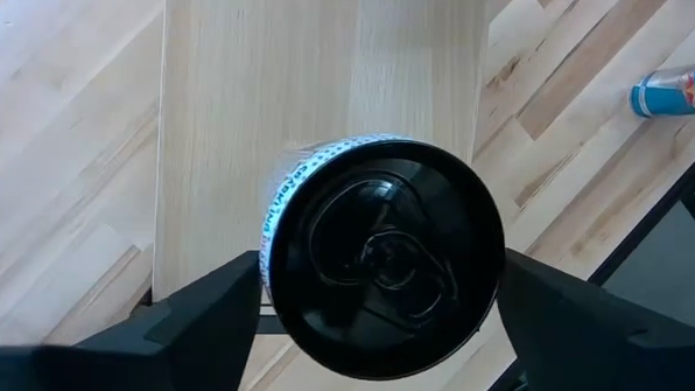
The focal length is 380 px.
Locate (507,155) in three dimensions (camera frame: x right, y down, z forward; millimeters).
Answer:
(180, -44, 427)

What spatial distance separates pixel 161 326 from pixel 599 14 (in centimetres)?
53.6

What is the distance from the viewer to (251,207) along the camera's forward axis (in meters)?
0.225

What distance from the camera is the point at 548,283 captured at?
0.080 m

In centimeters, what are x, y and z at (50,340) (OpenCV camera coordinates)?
(-27.6, 13.4, 34.0)

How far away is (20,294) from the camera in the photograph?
329mm

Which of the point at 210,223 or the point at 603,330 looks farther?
the point at 210,223

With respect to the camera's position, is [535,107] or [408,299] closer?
[408,299]

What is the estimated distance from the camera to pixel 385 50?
235mm

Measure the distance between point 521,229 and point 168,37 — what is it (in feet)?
1.326

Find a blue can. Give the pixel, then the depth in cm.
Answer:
(672, 90), 40.7 cm

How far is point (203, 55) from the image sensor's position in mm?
210

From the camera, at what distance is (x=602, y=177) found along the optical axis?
459 millimetres

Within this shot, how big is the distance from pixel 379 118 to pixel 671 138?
0.450 metres

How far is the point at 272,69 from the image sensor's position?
0.220 meters

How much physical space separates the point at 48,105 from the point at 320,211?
0.345 metres

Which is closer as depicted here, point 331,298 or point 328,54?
point 331,298

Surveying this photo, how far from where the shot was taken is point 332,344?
0.097 meters
